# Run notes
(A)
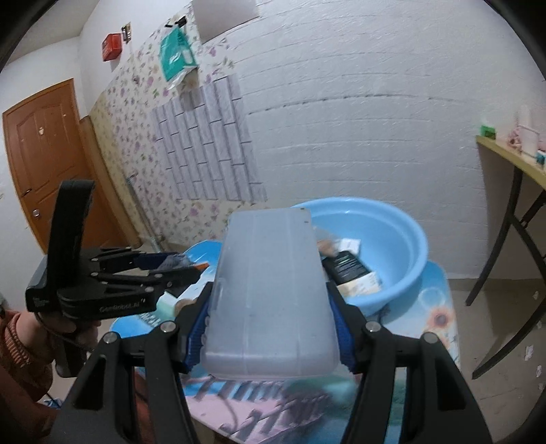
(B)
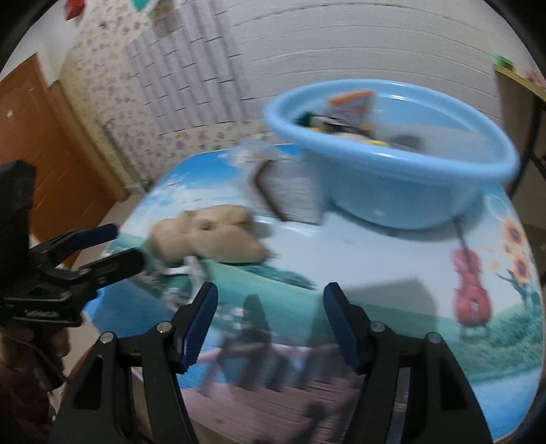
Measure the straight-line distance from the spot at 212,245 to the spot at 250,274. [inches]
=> 1.6 inches
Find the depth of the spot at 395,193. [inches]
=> 4.8 inches
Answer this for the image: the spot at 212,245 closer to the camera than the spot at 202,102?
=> yes
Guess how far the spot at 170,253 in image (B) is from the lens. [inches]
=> 7.1 inches
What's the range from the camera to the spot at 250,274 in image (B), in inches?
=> 6.9 inches
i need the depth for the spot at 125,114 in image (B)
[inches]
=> 36.1 inches
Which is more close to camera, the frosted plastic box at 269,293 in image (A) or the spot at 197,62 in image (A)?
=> the frosted plastic box at 269,293 in image (A)
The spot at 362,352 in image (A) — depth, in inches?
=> 2.5 inches
